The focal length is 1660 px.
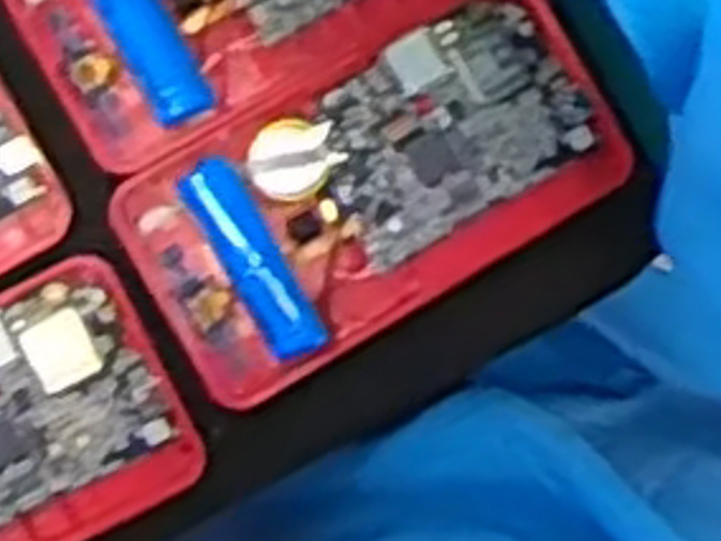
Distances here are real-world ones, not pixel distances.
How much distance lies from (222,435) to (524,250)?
8.8 cm

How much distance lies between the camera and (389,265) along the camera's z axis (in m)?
0.41

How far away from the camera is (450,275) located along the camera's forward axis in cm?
41.4

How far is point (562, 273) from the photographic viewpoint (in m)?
0.43

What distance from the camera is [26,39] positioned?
1.292 feet

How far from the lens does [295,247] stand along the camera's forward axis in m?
0.41

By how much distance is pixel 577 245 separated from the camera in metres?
0.43

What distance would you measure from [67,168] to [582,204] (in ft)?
0.42

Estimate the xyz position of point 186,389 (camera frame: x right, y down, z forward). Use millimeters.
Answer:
(-42, 29, 406)

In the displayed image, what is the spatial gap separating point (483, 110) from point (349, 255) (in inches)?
1.97

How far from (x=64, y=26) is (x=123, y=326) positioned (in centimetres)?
7.5

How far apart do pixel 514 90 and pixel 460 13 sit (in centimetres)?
2.3

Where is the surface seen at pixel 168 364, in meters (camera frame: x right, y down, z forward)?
(-0.047, 0.023, 0.405)

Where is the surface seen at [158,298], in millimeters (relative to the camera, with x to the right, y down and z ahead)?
(-49, 7, 402)

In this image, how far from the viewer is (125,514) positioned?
407 mm

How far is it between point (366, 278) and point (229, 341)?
0.04 metres

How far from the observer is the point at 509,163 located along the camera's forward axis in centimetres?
41.7

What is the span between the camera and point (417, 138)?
413 mm
